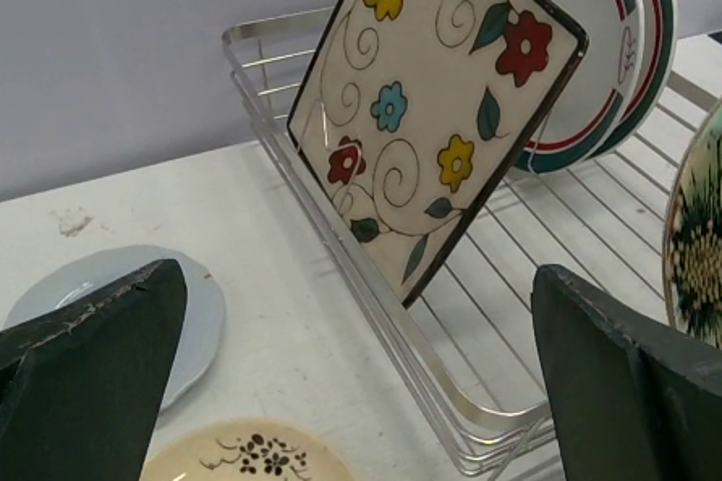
Where would you grab the blue-grey plate seen at (198,321), its right or left side, to pull it out toward the nearest side edge of the image?
Left
Going by the picture, should the blue-grey plate seen at (198,321) be shifted left or right to make it more off-centre?
Left
